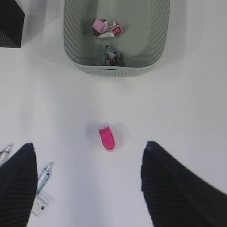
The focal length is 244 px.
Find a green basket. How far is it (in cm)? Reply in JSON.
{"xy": [74, 47], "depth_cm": 42.7}
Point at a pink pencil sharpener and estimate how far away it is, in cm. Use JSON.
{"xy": [107, 139], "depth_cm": 38.8}
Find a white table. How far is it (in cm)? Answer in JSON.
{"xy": [208, 112], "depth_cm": 40.9}
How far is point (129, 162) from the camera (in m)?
0.41
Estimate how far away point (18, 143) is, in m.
0.44
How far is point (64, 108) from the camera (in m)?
0.44
